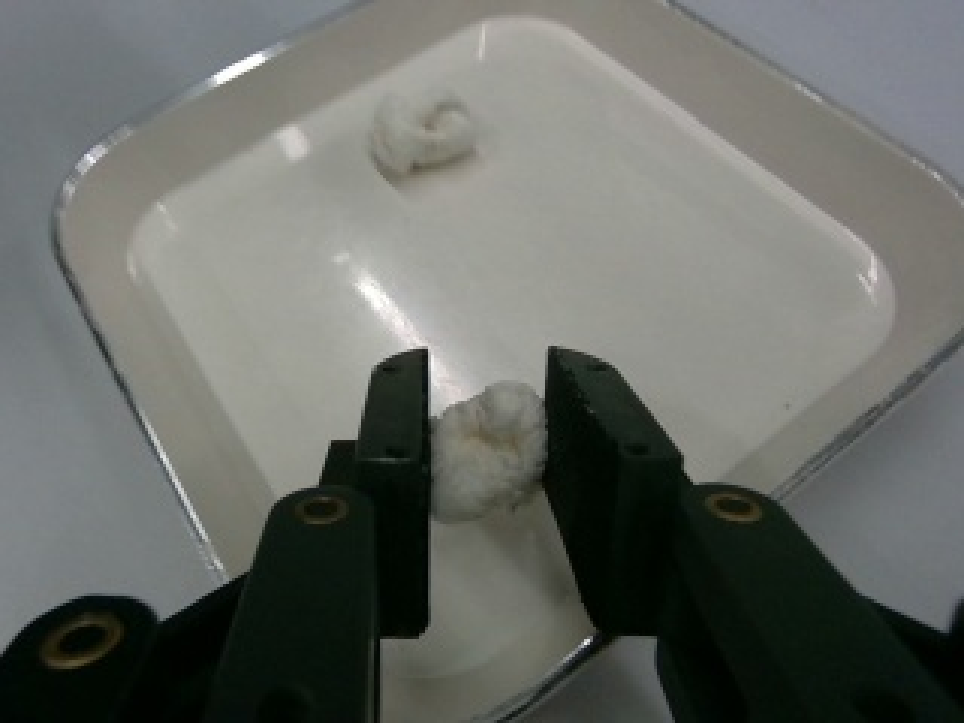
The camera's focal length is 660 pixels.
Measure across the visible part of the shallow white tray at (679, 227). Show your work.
Real span ≈ 17.0 cm
Edge pixels: (91, 319), (958, 191)
Span in the image = √((958 − 91)² + (319 − 191)²) = 876 px
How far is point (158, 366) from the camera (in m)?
0.140
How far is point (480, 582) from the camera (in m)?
0.112
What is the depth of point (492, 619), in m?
0.110
